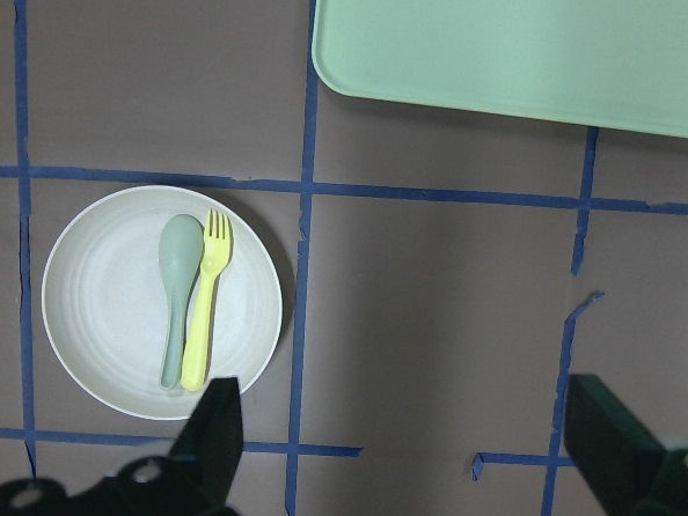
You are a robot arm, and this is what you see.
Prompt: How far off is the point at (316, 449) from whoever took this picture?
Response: 494mm.

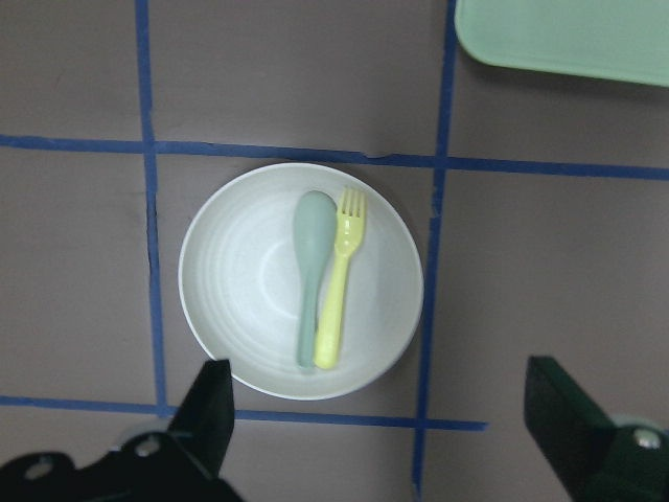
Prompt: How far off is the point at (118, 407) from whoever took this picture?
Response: 453mm.

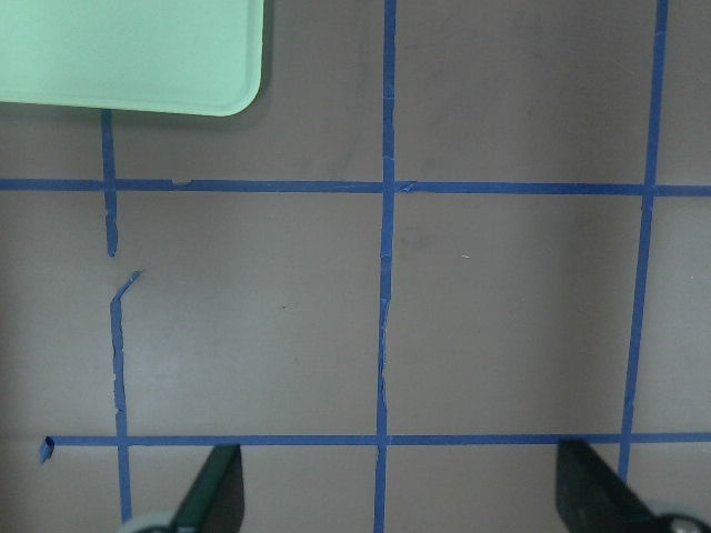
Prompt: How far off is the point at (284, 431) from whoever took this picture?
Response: 486mm.

